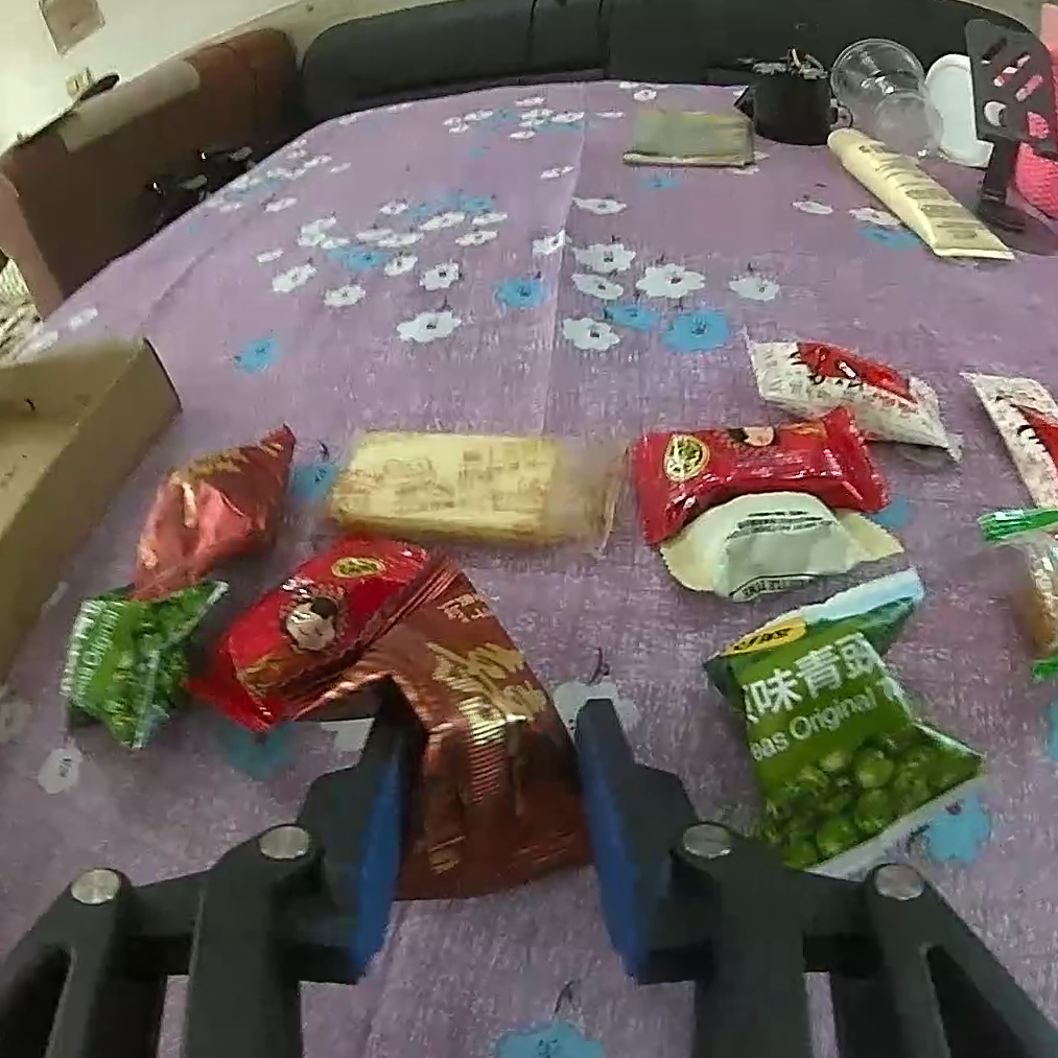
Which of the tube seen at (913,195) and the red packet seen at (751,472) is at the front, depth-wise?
The red packet.
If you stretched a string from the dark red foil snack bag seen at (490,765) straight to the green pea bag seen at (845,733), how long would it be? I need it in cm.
6.4 centimetres.
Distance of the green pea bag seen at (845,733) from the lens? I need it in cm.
10.0 centimetres.
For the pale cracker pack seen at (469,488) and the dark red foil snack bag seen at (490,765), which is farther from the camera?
The pale cracker pack.
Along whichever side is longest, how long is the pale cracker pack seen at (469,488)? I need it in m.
0.085 metres.
